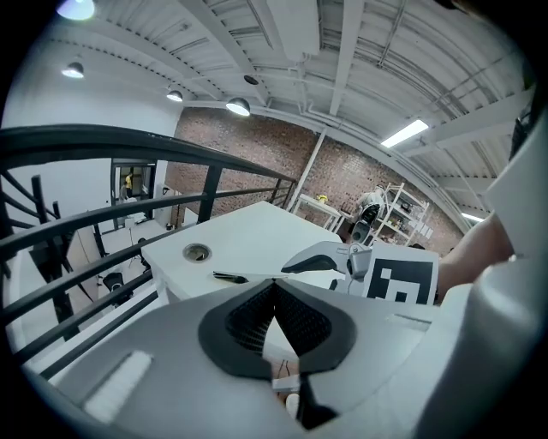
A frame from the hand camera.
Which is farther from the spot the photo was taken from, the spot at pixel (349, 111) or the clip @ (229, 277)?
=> spot at pixel (349, 111)
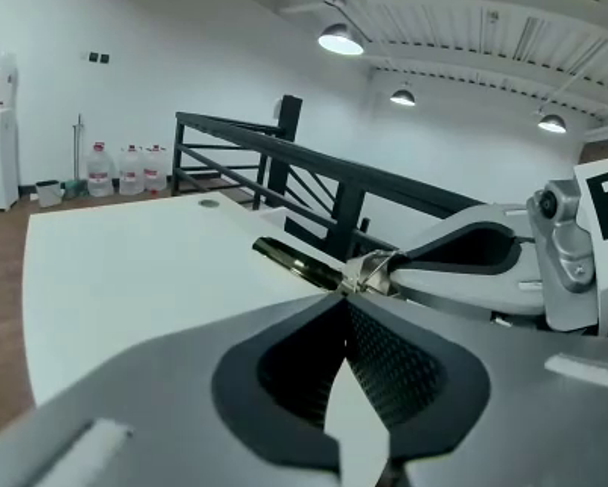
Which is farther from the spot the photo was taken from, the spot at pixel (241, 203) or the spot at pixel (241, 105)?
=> spot at pixel (241, 105)
